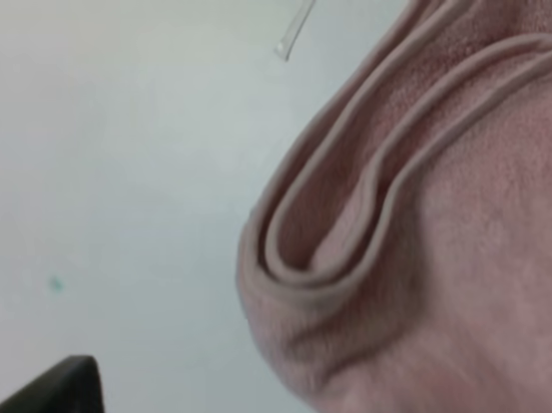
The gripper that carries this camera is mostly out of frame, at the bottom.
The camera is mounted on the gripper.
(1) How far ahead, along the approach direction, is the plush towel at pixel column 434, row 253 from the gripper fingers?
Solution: 13.2 cm
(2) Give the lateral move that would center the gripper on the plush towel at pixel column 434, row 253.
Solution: 4.9 cm right
